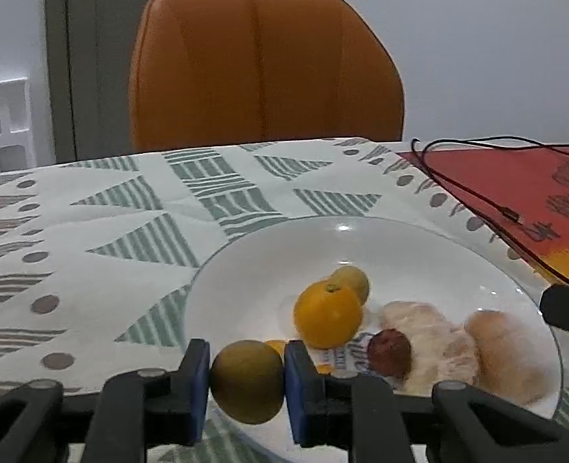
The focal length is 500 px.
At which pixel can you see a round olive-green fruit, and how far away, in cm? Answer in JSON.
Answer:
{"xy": [247, 382], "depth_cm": 12.7}

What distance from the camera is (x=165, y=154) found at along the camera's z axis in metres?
0.493

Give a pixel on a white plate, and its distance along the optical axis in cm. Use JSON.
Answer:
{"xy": [255, 282], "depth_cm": 29.3}

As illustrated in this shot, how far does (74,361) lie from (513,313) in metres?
0.257

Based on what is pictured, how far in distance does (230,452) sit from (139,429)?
0.508ft

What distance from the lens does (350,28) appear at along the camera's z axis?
80.2 centimetres

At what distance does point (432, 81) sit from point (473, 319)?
1021 mm

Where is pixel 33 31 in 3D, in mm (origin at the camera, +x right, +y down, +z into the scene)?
(-792, -644, 1344)

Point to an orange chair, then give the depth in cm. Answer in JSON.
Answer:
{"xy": [265, 69], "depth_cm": 78.5}

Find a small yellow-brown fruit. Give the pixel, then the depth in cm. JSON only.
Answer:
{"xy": [352, 281], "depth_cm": 29.3}

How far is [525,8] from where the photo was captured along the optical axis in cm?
84.8

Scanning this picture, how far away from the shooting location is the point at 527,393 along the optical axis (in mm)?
225

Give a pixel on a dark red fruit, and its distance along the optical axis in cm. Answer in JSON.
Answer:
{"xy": [390, 351], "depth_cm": 25.3}

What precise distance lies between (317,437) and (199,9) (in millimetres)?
720

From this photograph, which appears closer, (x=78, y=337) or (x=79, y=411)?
(x=79, y=411)

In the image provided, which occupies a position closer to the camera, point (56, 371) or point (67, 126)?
point (56, 371)

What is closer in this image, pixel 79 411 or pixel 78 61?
pixel 79 411

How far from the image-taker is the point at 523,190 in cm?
52.5

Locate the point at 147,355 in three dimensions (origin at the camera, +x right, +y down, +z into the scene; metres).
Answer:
(-0.075, 0.069, 0.261)

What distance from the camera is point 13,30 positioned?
1.314 meters

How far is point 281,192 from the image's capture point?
1.416 ft

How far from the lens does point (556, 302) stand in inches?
7.41
